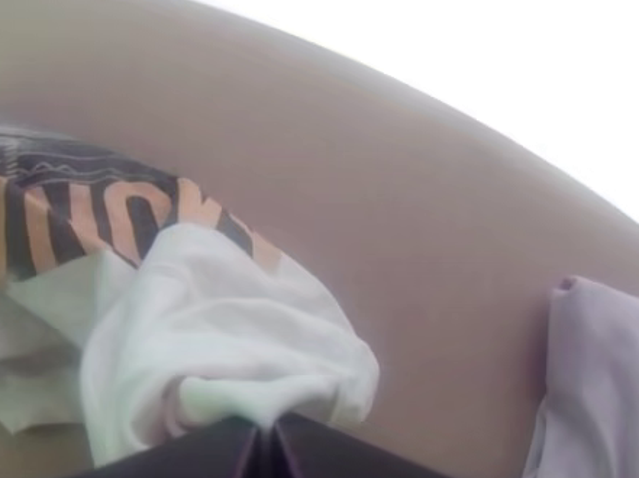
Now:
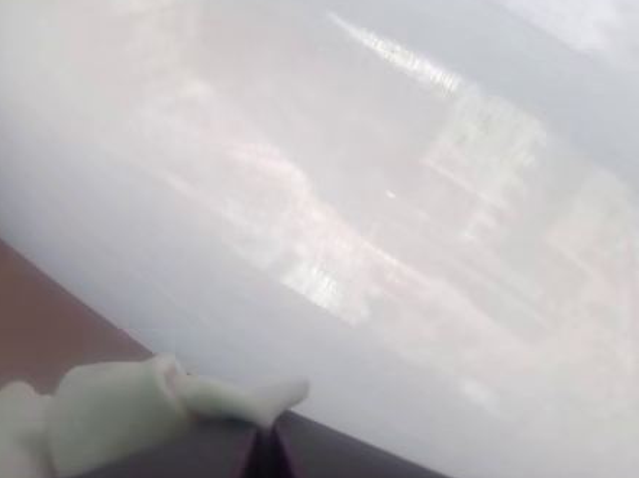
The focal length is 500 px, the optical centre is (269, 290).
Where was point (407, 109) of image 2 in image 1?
out of view
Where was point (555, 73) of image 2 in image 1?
out of view
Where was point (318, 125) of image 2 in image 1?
out of view
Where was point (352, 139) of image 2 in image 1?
out of view
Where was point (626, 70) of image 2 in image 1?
out of view
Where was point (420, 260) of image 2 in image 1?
[487, 18]
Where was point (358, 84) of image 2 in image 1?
out of view
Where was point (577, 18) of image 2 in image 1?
out of view
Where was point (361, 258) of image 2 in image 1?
[450, 22]
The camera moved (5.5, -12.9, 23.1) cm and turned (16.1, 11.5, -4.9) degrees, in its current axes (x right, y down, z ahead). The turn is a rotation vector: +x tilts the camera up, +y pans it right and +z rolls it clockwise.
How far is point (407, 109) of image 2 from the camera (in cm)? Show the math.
Match in image 1: out of view, so can't triangulate
Depth by eye: about 33.5 cm
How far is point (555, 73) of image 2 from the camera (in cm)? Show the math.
Match in image 1: out of view, so can't triangulate
Depth by eye: about 27.9 cm
